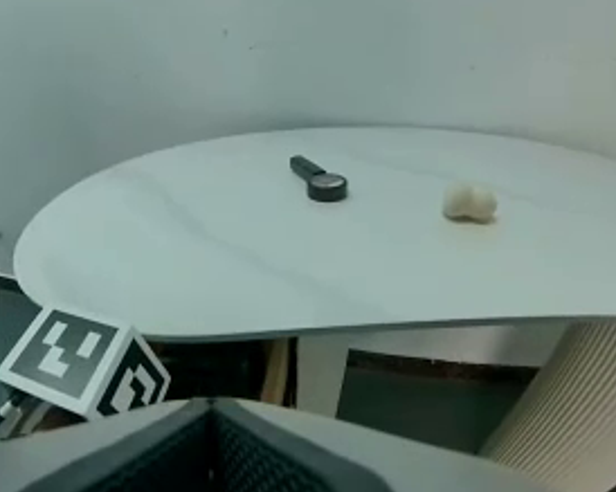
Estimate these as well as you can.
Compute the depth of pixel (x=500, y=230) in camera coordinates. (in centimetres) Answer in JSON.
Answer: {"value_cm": 36}
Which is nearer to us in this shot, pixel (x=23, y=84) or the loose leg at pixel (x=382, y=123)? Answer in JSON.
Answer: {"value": null}
